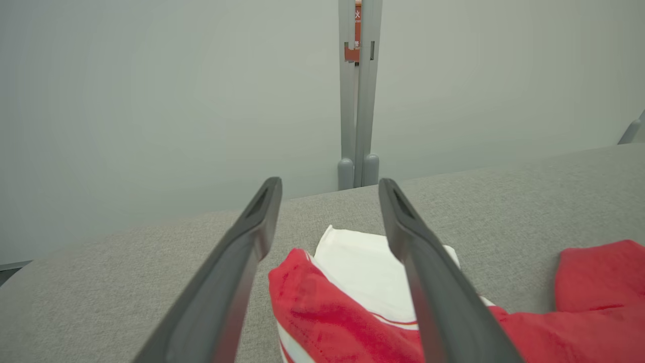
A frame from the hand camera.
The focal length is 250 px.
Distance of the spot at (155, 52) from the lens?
41.4 centimetres
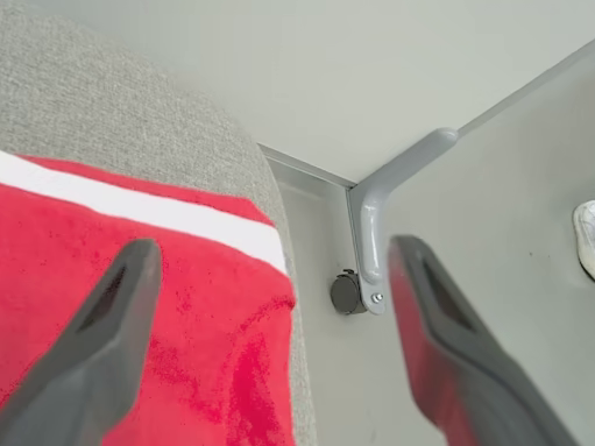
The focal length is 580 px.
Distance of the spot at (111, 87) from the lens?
27.5 centimetres
